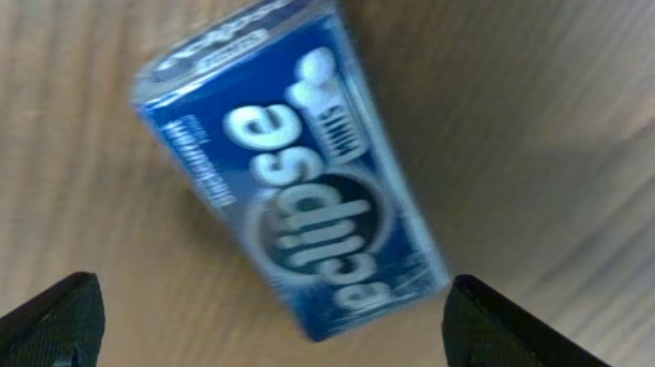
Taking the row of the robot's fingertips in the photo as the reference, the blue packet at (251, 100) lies above it.
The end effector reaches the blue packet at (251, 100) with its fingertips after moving 0.2 cm to the left, 4.1 cm up and 0.6 cm forward.
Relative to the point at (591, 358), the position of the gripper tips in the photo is higher.
